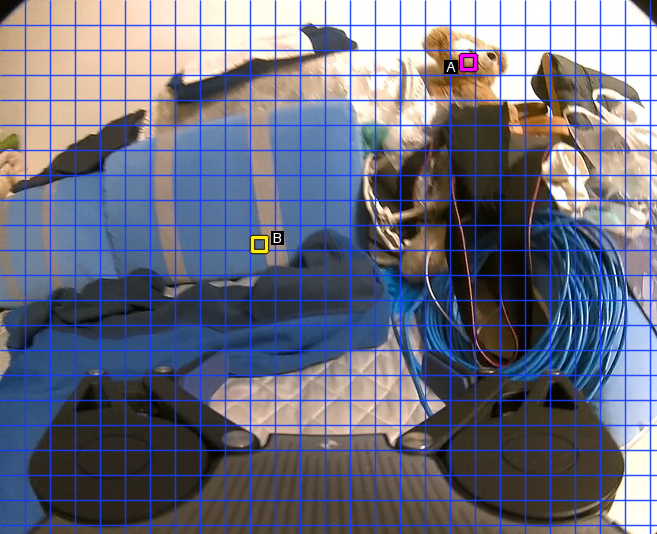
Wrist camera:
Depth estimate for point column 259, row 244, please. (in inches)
23.1 inches from the camera.

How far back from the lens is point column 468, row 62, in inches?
Close to 22.6 inches.

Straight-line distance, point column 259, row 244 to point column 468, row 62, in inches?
It's about 26.7 inches.

